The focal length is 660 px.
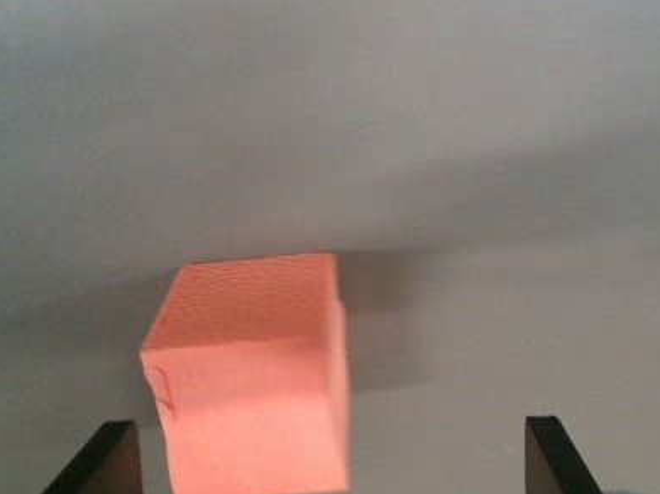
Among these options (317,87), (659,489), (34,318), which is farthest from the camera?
(659,489)

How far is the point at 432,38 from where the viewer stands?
0.22m

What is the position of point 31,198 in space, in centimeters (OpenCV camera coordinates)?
(-11.1, -1.9, 25.2)

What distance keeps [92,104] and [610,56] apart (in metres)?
0.18

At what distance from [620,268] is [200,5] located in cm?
18.7

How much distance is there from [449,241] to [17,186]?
0.16 m

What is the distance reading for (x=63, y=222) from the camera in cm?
25.6

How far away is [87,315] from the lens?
27.2cm

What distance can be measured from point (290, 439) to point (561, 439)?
98 mm

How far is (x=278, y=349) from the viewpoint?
0.655ft

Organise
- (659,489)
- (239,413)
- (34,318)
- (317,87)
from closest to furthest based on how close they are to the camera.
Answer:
(239,413) → (317,87) → (34,318) → (659,489)

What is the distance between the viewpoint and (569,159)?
237 mm

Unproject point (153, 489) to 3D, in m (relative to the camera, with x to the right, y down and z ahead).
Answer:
(-0.078, 0.107, 0.306)

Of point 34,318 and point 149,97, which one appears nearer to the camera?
point 149,97

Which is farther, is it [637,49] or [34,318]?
[34,318]

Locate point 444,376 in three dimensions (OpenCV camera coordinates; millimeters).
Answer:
(49, 54, 279)

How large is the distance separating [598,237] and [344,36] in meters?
0.12

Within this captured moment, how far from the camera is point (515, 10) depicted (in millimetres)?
214

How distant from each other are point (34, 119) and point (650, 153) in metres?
0.23

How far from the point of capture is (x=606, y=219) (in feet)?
0.81

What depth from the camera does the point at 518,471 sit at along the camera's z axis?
0.30 metres

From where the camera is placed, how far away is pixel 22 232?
0.26 meters

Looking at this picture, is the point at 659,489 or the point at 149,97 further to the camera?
the point at 659,489
